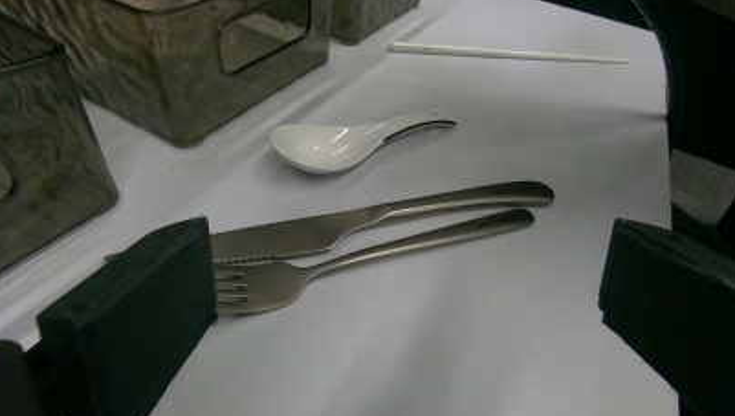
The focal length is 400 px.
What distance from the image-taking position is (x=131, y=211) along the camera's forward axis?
7.71 inches

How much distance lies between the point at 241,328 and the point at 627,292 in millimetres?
137

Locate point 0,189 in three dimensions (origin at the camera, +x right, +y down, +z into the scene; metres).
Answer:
(-0.177, -0.009, 0.193)

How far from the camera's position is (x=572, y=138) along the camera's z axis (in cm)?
28.6

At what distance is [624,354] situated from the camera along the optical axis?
17.3cm

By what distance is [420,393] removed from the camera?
0.500ft

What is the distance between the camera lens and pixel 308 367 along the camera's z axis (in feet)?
0.506

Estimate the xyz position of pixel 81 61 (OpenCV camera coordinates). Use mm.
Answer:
(-163, -84, 226)

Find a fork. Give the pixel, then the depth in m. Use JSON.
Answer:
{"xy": [374, 251], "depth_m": 0.192}

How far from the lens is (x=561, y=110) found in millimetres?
311

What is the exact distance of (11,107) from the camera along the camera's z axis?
0.142m

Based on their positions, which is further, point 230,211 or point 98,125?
point 98,125

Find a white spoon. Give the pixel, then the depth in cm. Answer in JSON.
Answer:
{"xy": [340, 143], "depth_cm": 23.9}

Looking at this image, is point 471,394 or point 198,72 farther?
point 198,72

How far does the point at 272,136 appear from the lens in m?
0.212

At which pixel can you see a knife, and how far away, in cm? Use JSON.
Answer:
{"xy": [378, 218], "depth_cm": 20.6}

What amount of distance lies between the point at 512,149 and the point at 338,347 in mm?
181

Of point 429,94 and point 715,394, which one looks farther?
point 429,94

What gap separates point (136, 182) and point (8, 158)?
0.062 metres

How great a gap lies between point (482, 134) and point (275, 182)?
14.7cm
